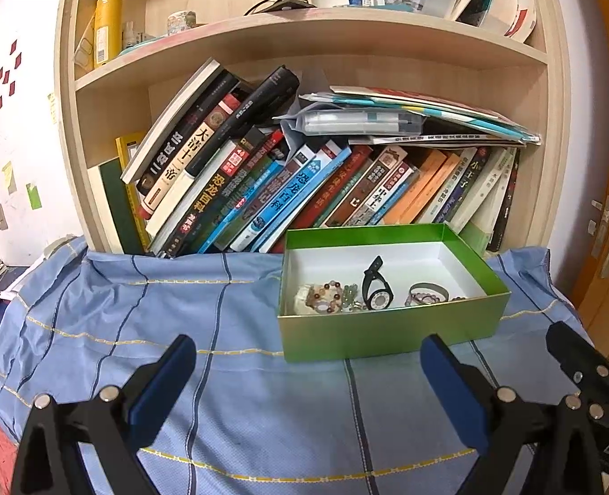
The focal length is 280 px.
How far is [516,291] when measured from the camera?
1.198ft

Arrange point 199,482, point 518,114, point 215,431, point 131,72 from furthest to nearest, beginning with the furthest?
point 518,114
point 131,72
point 215,431
point 199,482

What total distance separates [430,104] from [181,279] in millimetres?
475

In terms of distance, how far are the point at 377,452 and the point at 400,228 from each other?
1.127ft

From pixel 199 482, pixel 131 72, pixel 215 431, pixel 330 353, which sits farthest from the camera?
pixel 131 72

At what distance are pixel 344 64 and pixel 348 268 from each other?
0.412 m

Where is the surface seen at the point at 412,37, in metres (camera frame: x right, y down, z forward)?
(0.159, -0.315, 0.299)

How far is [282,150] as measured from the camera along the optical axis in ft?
1.289

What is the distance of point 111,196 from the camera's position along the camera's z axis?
396 millimetres

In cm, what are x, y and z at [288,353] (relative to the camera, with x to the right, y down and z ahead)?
(-1.8, 11.7, 29.1)

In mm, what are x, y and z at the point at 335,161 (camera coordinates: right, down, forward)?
(45, -127, 392)

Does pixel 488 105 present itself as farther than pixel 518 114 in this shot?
Yes

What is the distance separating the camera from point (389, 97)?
0.980 feet

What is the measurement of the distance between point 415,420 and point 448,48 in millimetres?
530

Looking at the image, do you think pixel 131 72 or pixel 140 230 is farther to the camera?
pixel 140 230

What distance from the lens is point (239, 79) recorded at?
14.57 inches

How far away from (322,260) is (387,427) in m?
0.295

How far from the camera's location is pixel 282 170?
42.2cm

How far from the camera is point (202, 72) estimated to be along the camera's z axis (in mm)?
323

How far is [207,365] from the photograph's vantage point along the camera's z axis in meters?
0.299

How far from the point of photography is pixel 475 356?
0.901ft

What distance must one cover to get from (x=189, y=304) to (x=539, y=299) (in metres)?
0.583
